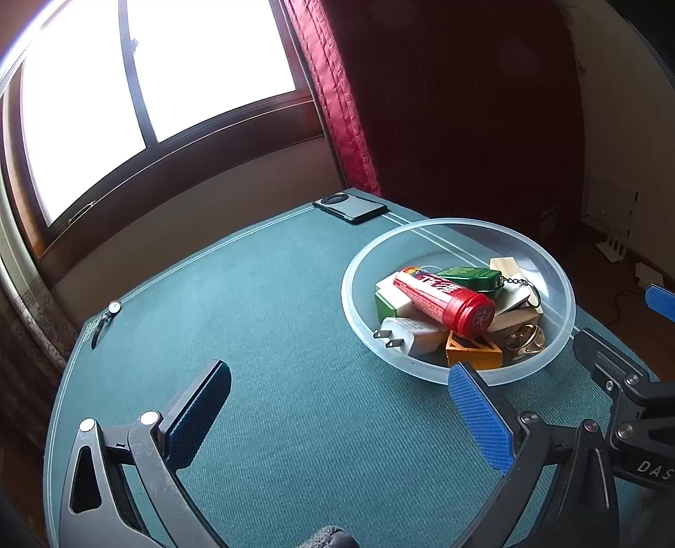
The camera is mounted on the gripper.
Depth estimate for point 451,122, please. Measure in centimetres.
Around 47.2 centimetres
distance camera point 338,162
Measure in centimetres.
Around 59.9 centimetres
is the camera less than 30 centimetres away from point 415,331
Yes
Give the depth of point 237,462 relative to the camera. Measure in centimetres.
Around 15.4 centimetres
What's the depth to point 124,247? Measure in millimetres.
Around 539 millimetres
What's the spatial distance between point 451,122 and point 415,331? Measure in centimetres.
Around 54.7 centimetres
